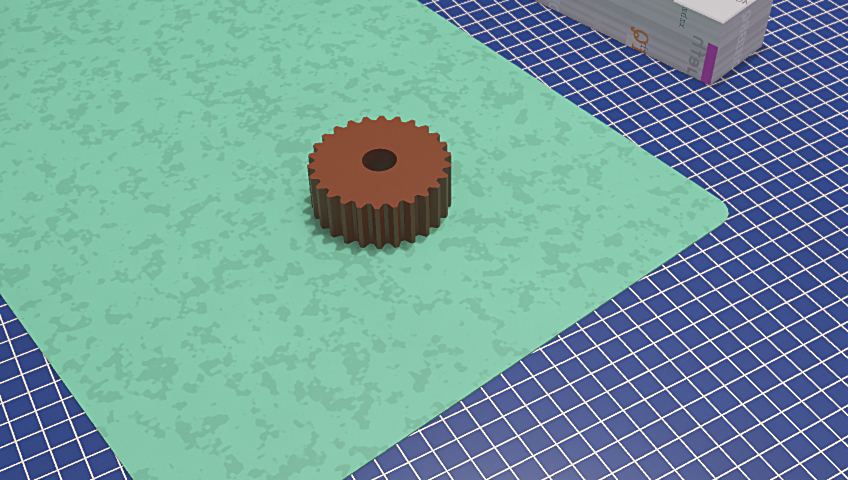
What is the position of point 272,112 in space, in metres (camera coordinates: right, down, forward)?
(-0.073, -0.061, 0.512)

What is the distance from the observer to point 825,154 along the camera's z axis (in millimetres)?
485

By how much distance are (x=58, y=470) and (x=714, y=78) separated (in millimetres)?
348

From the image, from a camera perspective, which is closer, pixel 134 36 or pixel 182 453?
pixel 182 453

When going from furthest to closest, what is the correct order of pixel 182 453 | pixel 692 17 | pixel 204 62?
pixel 204 62
pixel 692 17
pixel 182 453

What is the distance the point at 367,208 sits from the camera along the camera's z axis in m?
0.43

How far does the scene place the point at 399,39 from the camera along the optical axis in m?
0.55

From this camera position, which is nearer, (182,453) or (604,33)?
(182,453)

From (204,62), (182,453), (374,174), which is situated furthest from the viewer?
(204,62)

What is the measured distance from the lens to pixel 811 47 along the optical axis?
545 millimetres

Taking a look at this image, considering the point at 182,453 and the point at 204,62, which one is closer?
the point at 182,453

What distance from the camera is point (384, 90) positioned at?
0.52 m

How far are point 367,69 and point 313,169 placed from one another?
107 millimetres

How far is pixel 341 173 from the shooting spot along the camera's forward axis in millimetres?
444

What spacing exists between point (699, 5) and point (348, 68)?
174mm

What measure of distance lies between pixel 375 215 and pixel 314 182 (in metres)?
0.03

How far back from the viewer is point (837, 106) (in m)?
0.51

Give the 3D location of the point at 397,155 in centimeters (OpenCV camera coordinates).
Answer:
(-1.1, -3.6, 45.2)

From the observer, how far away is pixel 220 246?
0.45 m

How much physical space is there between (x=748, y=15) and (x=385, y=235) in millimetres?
215

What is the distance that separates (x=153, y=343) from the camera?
40.9 centimetres

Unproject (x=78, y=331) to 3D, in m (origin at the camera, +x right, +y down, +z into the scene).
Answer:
(-0.134, 0.036, 0.414)

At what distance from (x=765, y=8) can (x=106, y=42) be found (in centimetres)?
33.6
